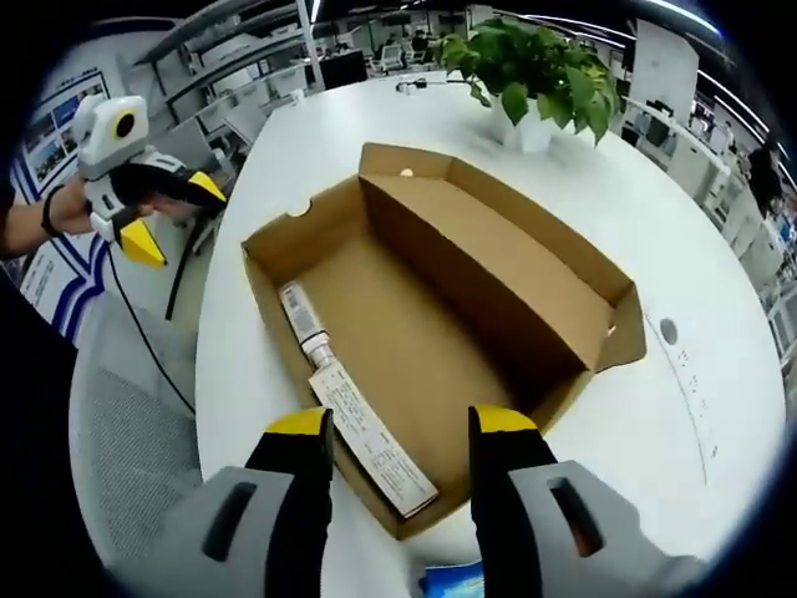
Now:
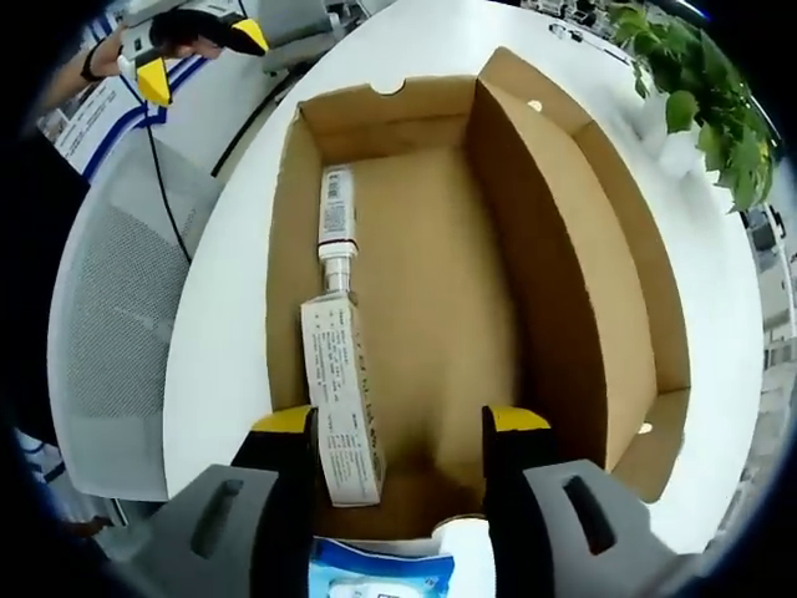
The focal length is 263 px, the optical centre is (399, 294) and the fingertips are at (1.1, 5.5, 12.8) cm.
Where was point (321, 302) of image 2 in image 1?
[322, 371]
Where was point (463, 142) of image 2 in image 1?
[369, 227]
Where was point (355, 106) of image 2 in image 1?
[283, 232]
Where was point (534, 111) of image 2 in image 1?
[408, 177]
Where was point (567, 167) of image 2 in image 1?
[450, 206]
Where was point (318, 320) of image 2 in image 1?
[325, 384]
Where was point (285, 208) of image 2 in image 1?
[272, 321]
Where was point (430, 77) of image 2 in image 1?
[327, 190]
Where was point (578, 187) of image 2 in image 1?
[465, 215]
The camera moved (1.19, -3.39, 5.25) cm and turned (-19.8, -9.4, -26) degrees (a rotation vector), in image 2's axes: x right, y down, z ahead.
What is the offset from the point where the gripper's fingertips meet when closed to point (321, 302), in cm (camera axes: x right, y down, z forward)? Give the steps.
Same point in image 1: (322, 371)
Lens distortion: small
Without the rotation = (322, 371) rotated by (19.8, 9.4, 26) degrees = (363, 250)
Parallax in y = 250 − 302 = -52 px
Pixels from centre = 250 − 294 = -44 px
Depth = (focal length × move down − pixels from centre × move ahead) ÷ parallax = (263 × (-3.39) − (-44) × 5.25) ÷ (-52) = (-891.57 − (-231)) ÷ (-52) = -660.57 ÷ (-52) = 12.7 cm
Right of the camera = (x − centre x) × depth ÷ focal length = (321 − 399) × 12.7 ÷ 263 = -3.8 cm
Down from the camera = (y − centre y) × depth ÷ focal length = (302 − 294) × 12.7 ÷ 263 = 0.4 cm
Offset = (right, down, depth) − fingertips = (-3.8, 0.4, 12.7) − (1.1, 5.5, 12.8) = (-4.9, -5.1, -0.1) cm
Between the fingers? no
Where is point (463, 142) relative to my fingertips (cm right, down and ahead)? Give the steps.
Same point in image 1: (369, 227)
Lens distortion: too large to triangulate
Depth ≈ 22.5 cm
Right of the camera ≈ 6.4 cm
Down from the camera ≈ -15.1 cm
Offset = (right, down, depth) − fingertips = (6.4, -15.1, 22.5) − (1.1, 5.5, 12.8) = (5.3, -20.6, 9.7) cm
Between the fingers? no
